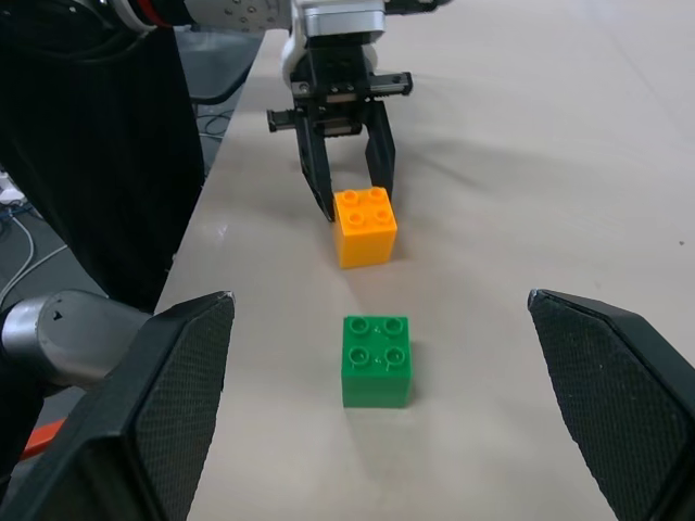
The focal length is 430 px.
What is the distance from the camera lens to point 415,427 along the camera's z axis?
195 mm

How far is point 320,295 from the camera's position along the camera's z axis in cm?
24.2

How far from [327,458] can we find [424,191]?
0.184m

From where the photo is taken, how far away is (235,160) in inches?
12.87

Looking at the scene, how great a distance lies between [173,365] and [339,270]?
18.8cm

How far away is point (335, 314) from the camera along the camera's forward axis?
0.768 ft

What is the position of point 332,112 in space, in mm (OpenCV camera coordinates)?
(-6, -93, 271)

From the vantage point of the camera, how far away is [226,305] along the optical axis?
9.8cm

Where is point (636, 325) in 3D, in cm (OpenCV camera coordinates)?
(5.2, 1.1, 7.4)

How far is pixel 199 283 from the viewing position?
251 millimetres

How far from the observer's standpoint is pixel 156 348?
69 mm

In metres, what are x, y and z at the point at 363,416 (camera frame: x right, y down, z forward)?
(0.010, 0.073, 0.199)

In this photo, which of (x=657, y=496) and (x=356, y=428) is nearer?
(x=657, y=496)

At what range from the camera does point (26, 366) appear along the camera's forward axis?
0.341m

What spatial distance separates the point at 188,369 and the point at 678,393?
7.6cm

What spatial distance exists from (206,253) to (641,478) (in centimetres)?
24.2

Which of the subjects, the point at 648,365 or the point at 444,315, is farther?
the point at 444,315

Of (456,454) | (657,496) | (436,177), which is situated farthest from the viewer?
(436,177)

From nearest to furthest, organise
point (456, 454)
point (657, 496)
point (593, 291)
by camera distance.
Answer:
point (657, 496), point (456, 454), point (593, 291)

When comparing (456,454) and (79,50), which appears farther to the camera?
(79,50)

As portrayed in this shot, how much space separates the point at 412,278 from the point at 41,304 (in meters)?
0.318

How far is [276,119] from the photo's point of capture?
0.910 feet

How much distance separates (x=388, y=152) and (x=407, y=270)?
0.075 meters
